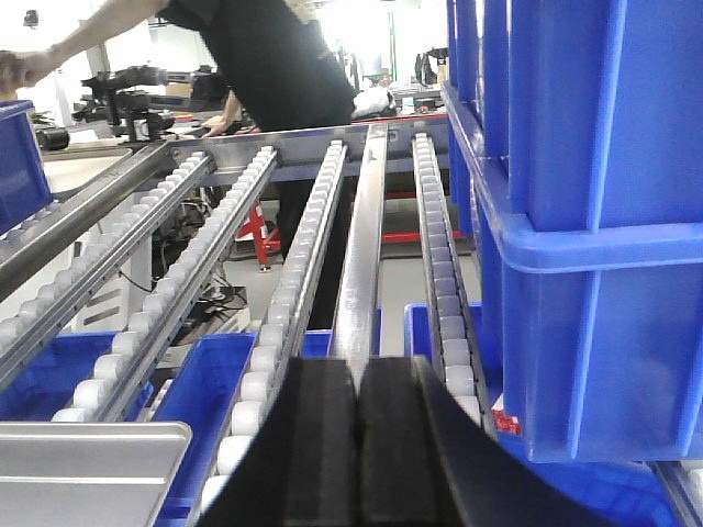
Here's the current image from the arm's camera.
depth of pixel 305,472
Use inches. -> Approximately 3.0 inches.
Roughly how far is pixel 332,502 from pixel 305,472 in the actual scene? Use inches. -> Approximately 0.3 inches.
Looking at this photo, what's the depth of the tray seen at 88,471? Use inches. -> Approximately 15.1 inches.
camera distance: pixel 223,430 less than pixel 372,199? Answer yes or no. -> Yes.
